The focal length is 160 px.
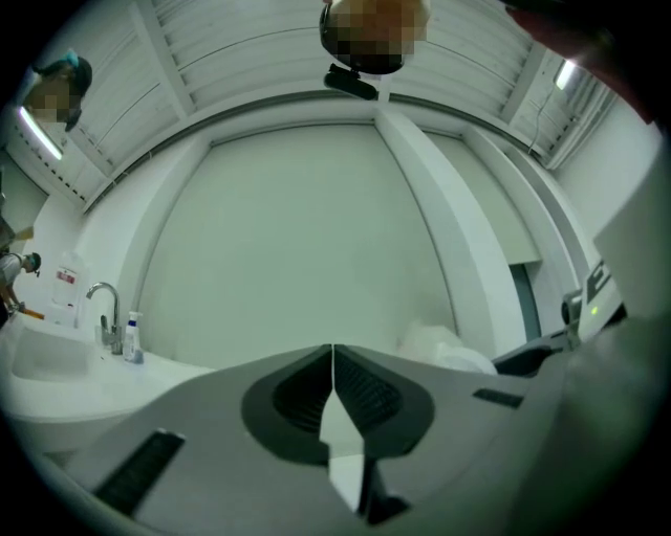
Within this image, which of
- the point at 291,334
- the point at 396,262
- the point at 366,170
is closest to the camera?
the point at 291,334

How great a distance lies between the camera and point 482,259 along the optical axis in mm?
468

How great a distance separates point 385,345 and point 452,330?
303 millimetres

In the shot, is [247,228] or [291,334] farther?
[247,228]

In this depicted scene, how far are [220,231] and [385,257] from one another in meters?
0.775

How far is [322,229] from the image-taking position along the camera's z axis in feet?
2.234

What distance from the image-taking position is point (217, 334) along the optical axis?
485 mm

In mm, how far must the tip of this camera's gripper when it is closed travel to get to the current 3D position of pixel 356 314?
459

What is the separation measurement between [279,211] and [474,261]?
844 millimetres

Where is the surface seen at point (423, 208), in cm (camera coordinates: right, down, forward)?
(45.7, -31.6, 74.8)

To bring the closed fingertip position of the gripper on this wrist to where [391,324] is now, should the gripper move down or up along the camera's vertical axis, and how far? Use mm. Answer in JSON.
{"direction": "down", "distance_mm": 150}

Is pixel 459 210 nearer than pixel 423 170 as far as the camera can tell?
Yes

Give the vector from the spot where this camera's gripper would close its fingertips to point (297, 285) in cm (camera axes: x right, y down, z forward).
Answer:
(-15.5, 1.0, 46.9)

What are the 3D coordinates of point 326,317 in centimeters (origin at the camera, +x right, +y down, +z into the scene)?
(-3.5, 17.4, 54.0)

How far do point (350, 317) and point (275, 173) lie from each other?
900mm

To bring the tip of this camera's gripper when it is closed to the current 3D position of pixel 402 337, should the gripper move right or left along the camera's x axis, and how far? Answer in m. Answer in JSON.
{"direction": "right", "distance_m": 0.230}

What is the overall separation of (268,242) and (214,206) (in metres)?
0.464

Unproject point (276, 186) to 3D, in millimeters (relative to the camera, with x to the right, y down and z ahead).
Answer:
(-329, -447, 779)

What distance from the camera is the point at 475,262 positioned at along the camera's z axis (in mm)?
463

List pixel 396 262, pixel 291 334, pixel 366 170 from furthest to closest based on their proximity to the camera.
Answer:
1. pixel 366 170
2. pixel 396 262
3. pixel 291 334

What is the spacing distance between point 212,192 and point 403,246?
44.46 inches

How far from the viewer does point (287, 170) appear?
841mm

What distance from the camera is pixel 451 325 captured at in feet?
1.790

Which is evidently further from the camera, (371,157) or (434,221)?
(371,157)

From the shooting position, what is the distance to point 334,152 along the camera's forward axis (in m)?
0.929

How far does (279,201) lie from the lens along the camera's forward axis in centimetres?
73.6

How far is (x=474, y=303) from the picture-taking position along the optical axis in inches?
18.37
